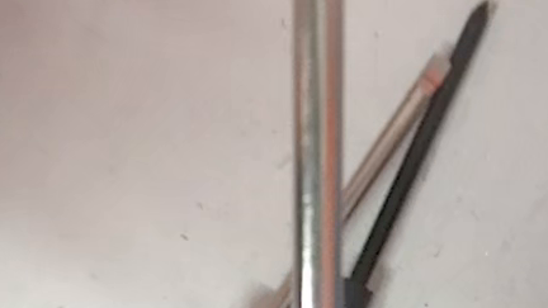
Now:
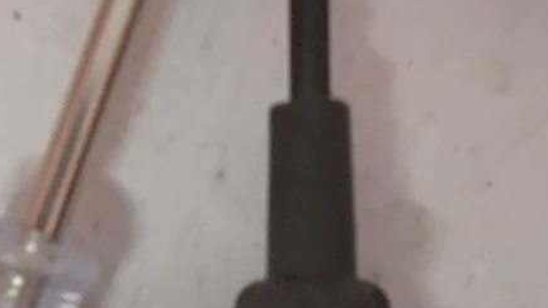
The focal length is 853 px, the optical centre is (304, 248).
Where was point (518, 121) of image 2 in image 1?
[442, 273]
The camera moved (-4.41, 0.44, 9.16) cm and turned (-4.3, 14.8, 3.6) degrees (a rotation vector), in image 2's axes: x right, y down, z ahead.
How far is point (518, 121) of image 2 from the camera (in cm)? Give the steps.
In image 1: (442, 273)
Lens distortion: small, but non-square pixels can throw off triangulation
Estimated depth ≈ 10.1 cm
